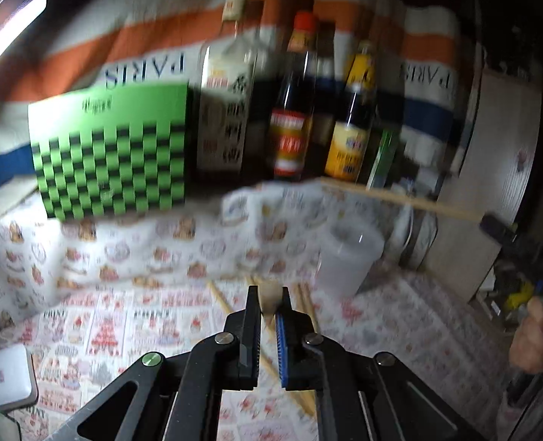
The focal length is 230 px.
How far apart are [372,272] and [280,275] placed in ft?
0.615

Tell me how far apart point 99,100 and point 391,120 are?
46.7 cm

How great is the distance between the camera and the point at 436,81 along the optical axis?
0.882 feet

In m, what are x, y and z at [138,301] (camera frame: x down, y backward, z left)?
(0.113, -0.279, 0.188)

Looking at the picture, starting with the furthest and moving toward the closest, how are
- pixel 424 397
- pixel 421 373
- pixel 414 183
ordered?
pixel 414 183 > pixel 421 373 > pixel 424 397

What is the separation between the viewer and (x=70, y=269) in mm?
230

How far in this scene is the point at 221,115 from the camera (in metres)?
0.251

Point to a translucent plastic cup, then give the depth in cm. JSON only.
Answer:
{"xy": [349, 260], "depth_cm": 29.9}

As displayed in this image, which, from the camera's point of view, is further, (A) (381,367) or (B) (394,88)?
(B) (394,88)

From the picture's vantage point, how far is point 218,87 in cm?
23.2

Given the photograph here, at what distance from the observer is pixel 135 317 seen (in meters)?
0.253

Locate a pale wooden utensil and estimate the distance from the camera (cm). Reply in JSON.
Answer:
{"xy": [271, 300], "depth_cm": 10.4}

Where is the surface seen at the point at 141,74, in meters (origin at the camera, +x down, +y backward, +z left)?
(-0.217, -0.252, 0.187)

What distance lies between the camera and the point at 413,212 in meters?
0.439

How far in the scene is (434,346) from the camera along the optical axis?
26.1 centimetres

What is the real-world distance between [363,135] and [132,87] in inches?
12.20

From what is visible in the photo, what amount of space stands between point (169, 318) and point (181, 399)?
0.854 feet

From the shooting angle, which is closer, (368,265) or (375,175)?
(368,265)

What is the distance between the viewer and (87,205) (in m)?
0.190

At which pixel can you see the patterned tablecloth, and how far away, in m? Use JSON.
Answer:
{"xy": [121, 328], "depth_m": 0.233}

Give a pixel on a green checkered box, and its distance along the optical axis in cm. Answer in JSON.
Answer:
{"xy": [110, 150], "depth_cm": 17.6}
